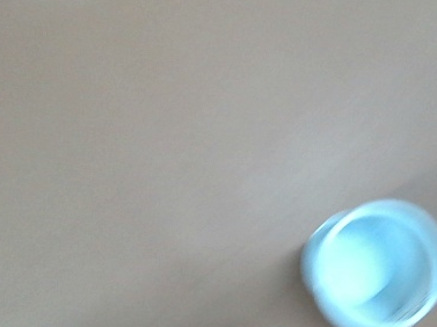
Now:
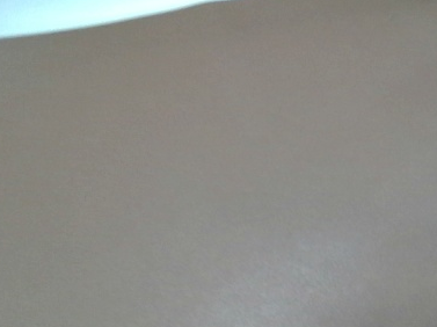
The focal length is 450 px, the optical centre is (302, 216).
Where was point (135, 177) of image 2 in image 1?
[218, 40]
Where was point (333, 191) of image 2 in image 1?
[374, 31]
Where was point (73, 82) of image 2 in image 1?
out of view
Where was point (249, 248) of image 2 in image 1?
[313, 86]
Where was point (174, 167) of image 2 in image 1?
[246, 27]
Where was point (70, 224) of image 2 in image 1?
[179, 82]
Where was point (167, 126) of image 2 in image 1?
out of view
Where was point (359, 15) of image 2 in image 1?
out of view
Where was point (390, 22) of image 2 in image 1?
out of view
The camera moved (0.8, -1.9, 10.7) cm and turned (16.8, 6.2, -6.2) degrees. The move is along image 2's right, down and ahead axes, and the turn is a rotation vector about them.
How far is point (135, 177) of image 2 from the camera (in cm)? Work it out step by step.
Same point in image 1: (218, 40)
Lens distortion: small
Corrected for the turn = (218, 40) rotated by (-16.8, -6.2, 6.2) degrees = (186, 168)
Parallax in x = 186 - 135 = 51 px
Pixels from centre = 186 - 302 = -116 px
Depth = (focal length * move right - pixels from centre * move ahead) / parallax = (450 * 0.8 - (-116) * 10.7) / 51 = (360 - (-1241.2)) / 51 = 1601.2 / 51 = 31.4 cm
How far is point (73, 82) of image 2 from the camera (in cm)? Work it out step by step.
Same point in image 1: out of view, so can't triangulate
Estimated depth ≈ 32.5 cm
